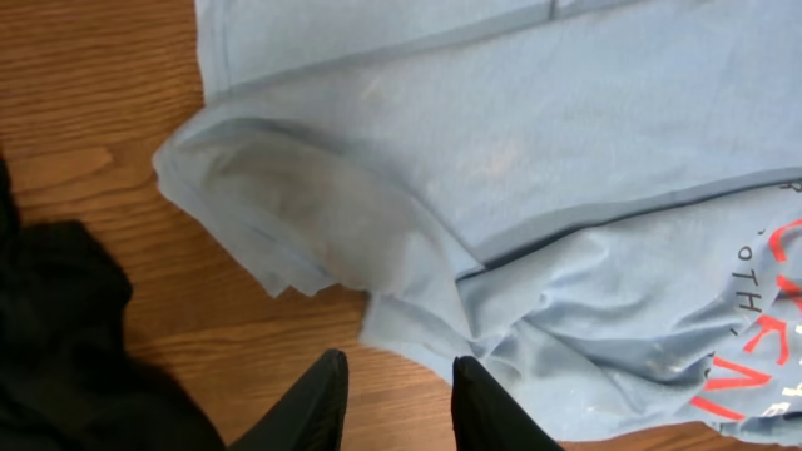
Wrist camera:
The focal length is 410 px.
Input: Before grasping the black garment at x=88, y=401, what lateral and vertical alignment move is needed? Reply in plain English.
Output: 0.182 m to the left and 0.122 m down in the gripper's frame.
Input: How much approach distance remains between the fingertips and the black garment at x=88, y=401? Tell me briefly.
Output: Still 0.094 m.
